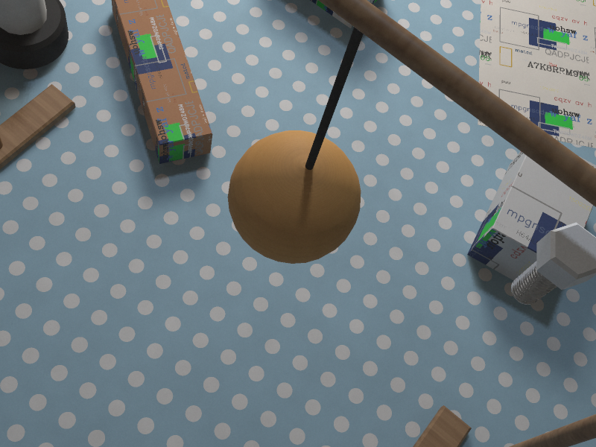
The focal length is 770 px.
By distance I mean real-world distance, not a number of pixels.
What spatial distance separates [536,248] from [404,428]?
19.6cm

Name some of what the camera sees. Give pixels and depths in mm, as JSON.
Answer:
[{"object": "box", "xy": [162, 79], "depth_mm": 725}, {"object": "bolt", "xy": [557, 264], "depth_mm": 260}, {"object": "ball", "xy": [293, 197], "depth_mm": 355}]

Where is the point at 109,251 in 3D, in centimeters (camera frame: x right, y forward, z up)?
(-16.7, 68.5, -2.5)

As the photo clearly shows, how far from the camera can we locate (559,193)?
712 mm

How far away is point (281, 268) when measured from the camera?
2.312ft

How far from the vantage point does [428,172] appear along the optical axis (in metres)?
0.773

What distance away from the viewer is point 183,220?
708mm

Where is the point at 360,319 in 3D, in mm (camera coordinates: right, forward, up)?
(57, 696, -87)

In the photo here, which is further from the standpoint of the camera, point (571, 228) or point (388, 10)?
point (388, 10)

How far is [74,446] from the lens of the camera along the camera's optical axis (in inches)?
24.13

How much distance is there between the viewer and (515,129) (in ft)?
0.817

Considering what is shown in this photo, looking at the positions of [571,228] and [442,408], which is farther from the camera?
[442,408]

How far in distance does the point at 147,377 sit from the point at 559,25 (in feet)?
1.977

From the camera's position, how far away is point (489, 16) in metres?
0.872

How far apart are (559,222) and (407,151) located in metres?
0.165

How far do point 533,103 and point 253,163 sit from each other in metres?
0.549

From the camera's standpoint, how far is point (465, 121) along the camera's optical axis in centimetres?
80.6

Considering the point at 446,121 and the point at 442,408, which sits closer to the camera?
the point at 442,408
